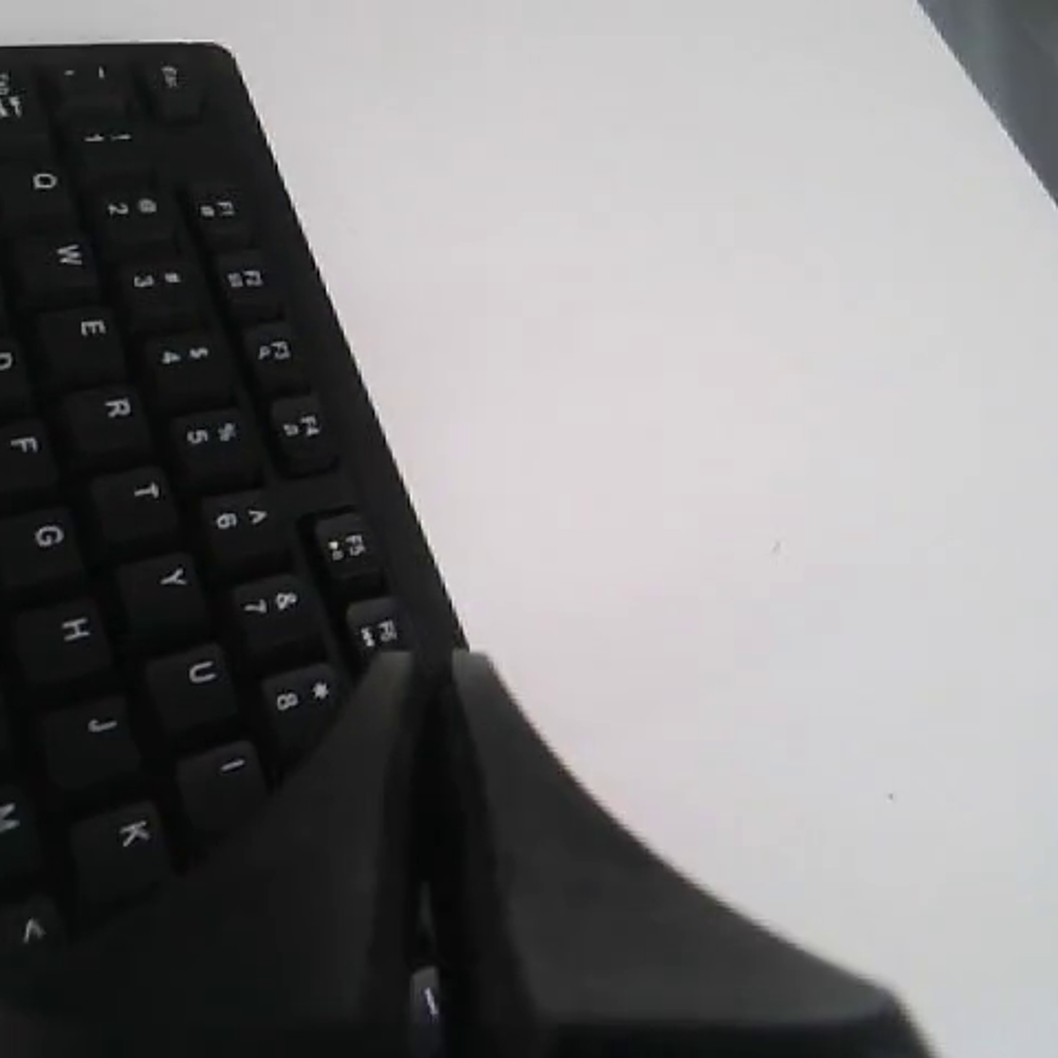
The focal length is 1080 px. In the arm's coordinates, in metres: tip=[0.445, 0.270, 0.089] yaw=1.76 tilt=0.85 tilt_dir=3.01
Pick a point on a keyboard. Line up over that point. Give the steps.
Keyboard: at (71, 549)
Spot straight below the gripper: (226, 876)
Gap right in the picture ≈ -0.038 m
Gap up in the picture ≈ 0.054 m
Picture right, in the arm's axes = (cos(yaw), sin(yaw)) = (cos(1.76), sin(1.76)) = (-0.188, 0.982)
Picture up, in the arm's axes = (-sin(yaw), cos(yaw)) = (-0.982, -0.188)
Move = gap right * picture right + gap up * picture up = -0.038 * (-0.188, 0.982) + 0.054 * (-0.982, -0.188) = (-0.046, -0.047) m
Goal = tip + move = (0.445, 0.270) + (-0.046, -0.047) = (0.399, 0.223) m
Length of the move = sqrt((-0.046)^2 + (-0.047)^2) = 0.066 m
Lined up before the move (within 0.02 m)? 0.066 >= 0.02, so no
